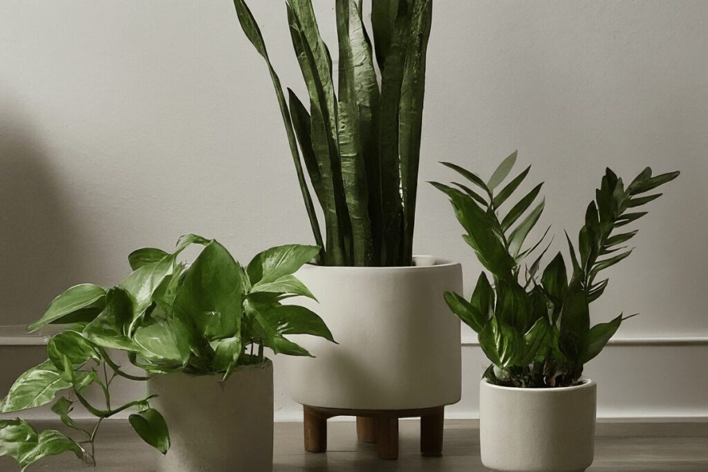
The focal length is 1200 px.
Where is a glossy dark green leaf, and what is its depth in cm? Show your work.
Location: (70, 303)
Opposite edges: (28, 327), (101, 288)
Size in the image = √((101 − 28)² + (327 − 288)²) = 83 px
Physical size ≈ 11.0 cm
Distance = focal length × physical size ÷ size in the image = 1200 × 11.0 ÷ 83 = 159.0 cm
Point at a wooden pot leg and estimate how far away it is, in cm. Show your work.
Location: (432, 432)
Opposite edges: (430, 455), (435, 408)
Size in the image = √((435 − 430)² + (455 − 408)²) = 47 px
Physical size ≈ 7.0 cm
Distance = focal length × physical size ÷ size in the image = 1200 × 7.0 ÷ 47 = 178.7 cm
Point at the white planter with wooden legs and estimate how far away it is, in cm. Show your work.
Location: (381, 351)
Opposite edges: (324, 450), (415, 258)
Size in the image = √((415 − 324)² + (450 − 258)²) = 212 px
Physical size ≈ 29.8 cm
Distance = focal length × physical size ÷ size in the image = 1200 × 29.8 ÷ 212 = 168.7 cm
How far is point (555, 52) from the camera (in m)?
2.068
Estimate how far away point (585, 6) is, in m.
2.071
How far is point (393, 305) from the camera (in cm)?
166.7
